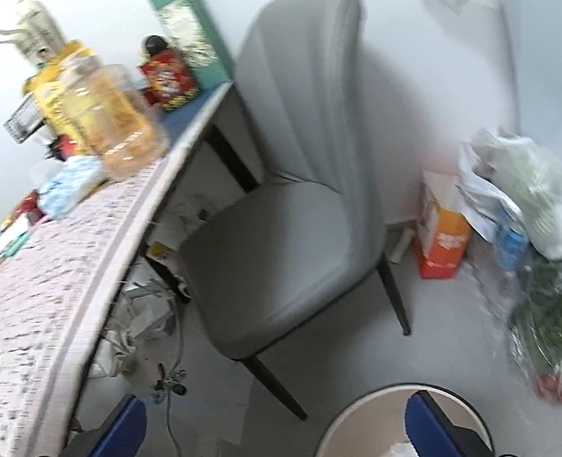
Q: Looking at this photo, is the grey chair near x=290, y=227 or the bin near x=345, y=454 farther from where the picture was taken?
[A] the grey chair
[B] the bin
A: A
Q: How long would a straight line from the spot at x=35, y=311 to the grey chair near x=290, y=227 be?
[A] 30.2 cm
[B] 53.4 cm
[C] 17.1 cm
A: B
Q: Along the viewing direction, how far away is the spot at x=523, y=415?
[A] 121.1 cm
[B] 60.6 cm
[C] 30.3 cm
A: B
